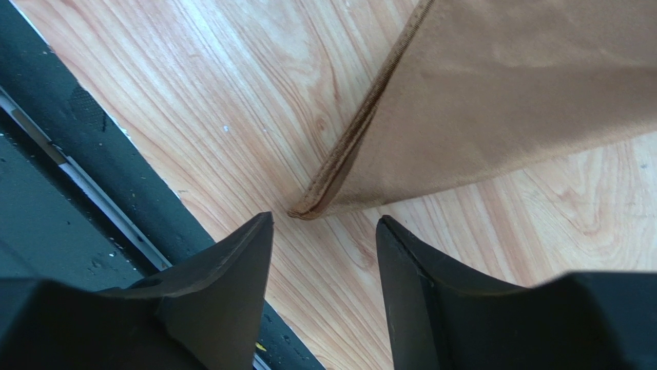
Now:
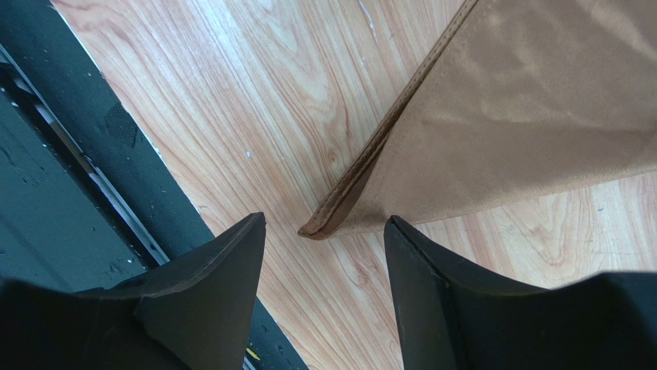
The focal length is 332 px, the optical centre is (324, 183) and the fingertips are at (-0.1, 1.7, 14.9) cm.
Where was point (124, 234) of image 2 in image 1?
[102, 226]
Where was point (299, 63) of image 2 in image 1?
[272, 16]
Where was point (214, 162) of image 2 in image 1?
[189, 140]
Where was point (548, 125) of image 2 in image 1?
[577, 68]
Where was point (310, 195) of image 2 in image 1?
[300, 170]
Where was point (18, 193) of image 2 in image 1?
out of view
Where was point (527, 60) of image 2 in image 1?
out of view
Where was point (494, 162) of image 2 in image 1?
[512, 117]
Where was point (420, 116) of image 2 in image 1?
[419, 68]
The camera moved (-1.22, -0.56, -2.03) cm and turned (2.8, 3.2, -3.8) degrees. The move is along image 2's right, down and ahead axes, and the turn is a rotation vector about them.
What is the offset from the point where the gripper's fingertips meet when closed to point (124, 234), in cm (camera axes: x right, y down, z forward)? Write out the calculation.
Match in image 1: (102, 226)
Lens distortion: small
With the camera's turn undone = (102, 226) rotated by (-2.8, -3.2, 3.8) degrees = (69, 229)
Disparity in x = 69 - 124 = -55 px
Pixels from centre = 69 - 324 = -255 px
Depth = (focal length * move right - pixels from centre * move ahead) / disparity = (332 * (-1.22) - (-255) * (-2.03)) / (-55) = (-405.04 - 517.65) / (-55) = -922.69 / (-55) = 16.8 cm
Right of the camera = (x - centre x) * depth / focal length = (124 - 324) * 16.8 / 332 = -10.1 cm
Down from the camera = (y - centre y) * depth / focal length = (234 - 183) * 16.8 / 332 = 2.6 cm
From the fingertips = (right, down, depth) - fingertips = (-10.1, 2.6, 16.8) - (-0.1, 1.7, 14.9) = (-10.0, 0.9, 1.9) cm
Between the fingers? no
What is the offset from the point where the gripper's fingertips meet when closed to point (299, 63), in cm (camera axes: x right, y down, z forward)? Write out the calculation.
Match in image 1: (272, 16)
Lens distortion: small
With the camera's turn undone = (272, 16) rotated by (-2.8, -3.2, 3.8) degrees = (265, 31)
Disparity in x = 265 - 299 = -34 px
Pixels from centre = 265 - 324 = -59 px
Depth = (focal length * move right - pixels from centre * move ahead) / disparity = (332 * (-1.22) - (-59) * (-2.03)) / (-34) = (-405.04 - 119.77) / (-34) = -524.81 / (-34) = 15.4 cm
Right of the camera = (x - centre x) * depth / focal length = (299 - 324) * 15.4 / 332 = -1.2 cm
Down from the camera = (y - centre y) * depth / focal length = (63 - 183) * 15.4 / 332 = -5.6 cm
From the fingertips = (right, down, depth) - fingertips = (-1.2, -5.6, 15.4) - (-0.1, 1.7, 14.9) = (-1.1, -7.3, 0.5) cm
Between the fingers? no
